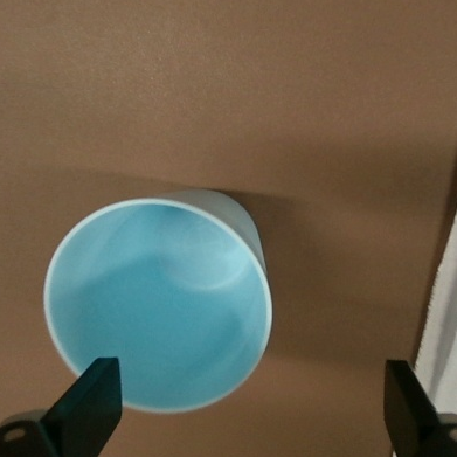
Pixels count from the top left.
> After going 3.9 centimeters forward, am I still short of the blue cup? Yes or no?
Yes
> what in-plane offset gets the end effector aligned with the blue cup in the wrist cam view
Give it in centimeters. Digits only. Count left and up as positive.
[5.1, 2.5]
